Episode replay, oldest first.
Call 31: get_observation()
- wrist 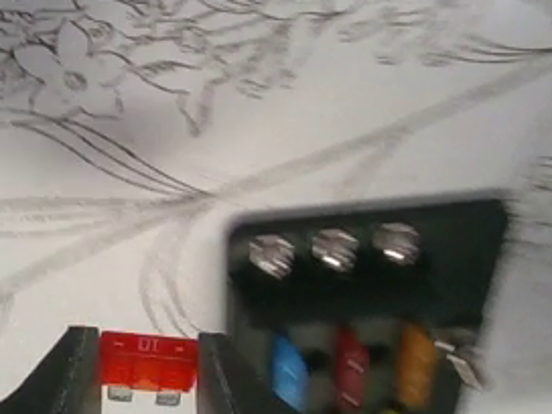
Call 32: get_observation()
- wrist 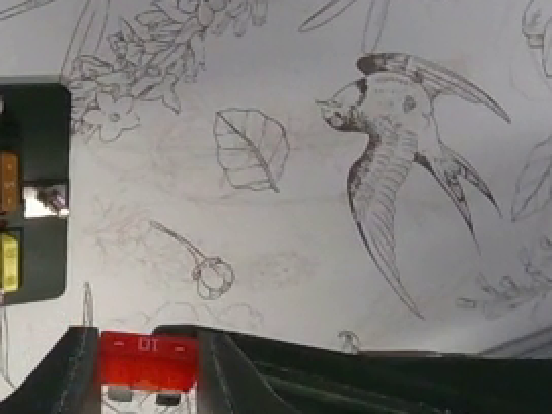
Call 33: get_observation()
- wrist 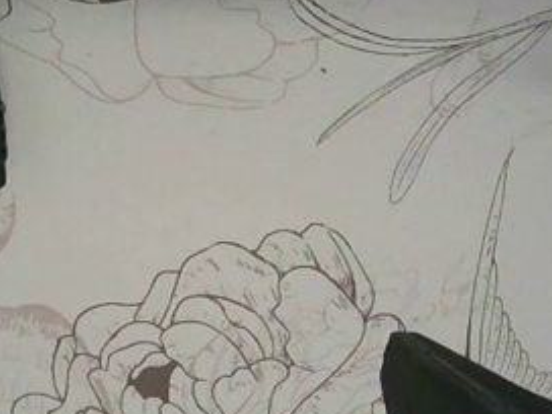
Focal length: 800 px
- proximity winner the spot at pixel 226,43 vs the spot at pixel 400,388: spot at pixel 400,388
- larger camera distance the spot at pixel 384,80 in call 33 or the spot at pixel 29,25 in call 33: spot at pixel 384,80 in call 33
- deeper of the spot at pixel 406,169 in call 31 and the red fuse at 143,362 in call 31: spot at pixel 406,169 in call 31
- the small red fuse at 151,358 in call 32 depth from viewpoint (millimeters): 146
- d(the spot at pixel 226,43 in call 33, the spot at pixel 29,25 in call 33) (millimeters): 50
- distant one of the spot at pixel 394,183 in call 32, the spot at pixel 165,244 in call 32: spot at pixel 394,183 in call 32
